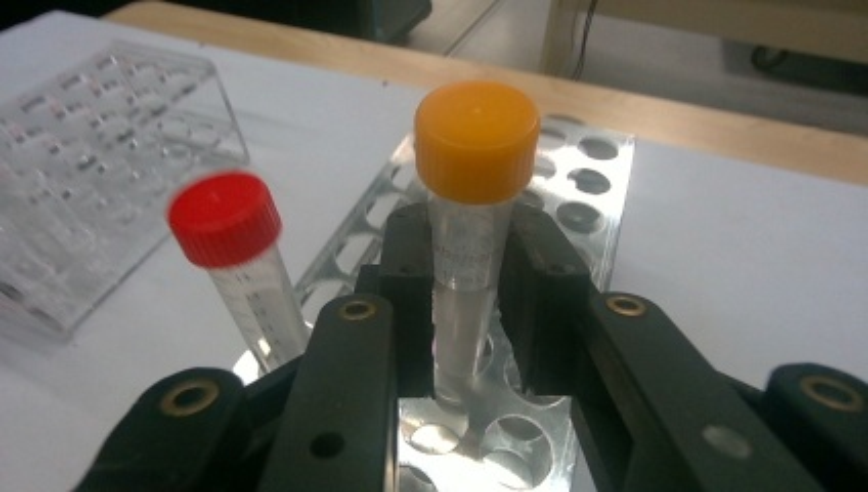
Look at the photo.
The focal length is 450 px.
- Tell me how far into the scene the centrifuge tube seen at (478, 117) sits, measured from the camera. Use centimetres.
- About 6.2 cm.
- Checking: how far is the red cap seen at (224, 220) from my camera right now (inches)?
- About 3.5 in.
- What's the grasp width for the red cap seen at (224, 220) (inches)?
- About 0.8 in.
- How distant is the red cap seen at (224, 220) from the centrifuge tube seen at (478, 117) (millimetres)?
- About 56 mm.
